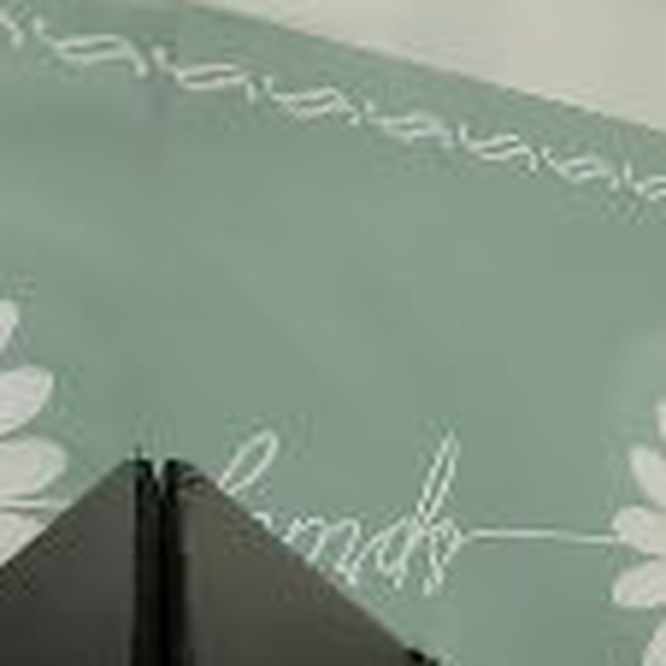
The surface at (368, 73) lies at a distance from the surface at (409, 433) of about 10.6cm.
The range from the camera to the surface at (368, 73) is 41.2cm.
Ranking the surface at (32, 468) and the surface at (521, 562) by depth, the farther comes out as the surface at (521, 562).
